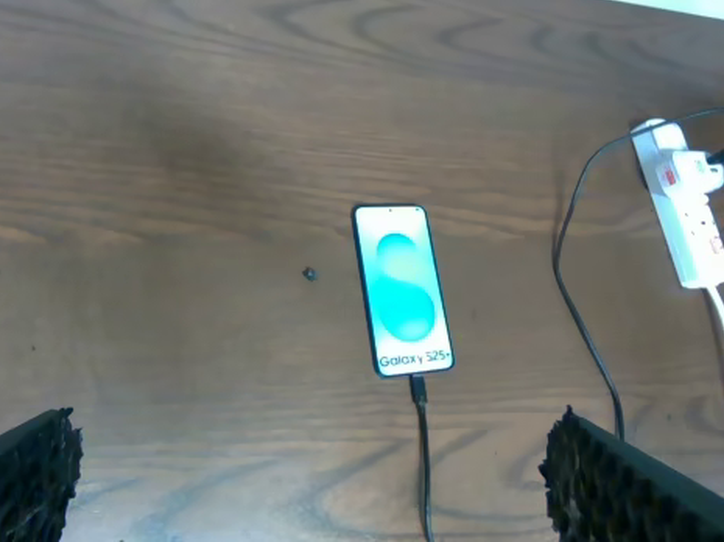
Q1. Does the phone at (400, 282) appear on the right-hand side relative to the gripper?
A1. Yep

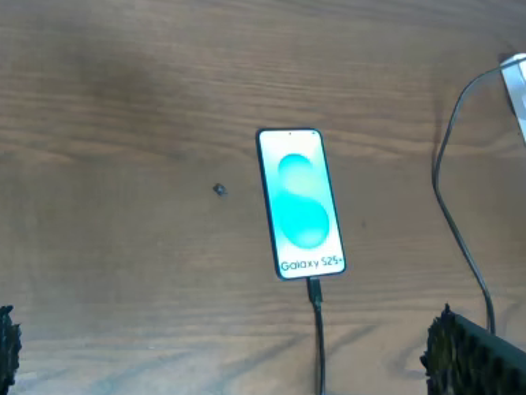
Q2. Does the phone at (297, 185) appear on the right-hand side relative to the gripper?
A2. Yep

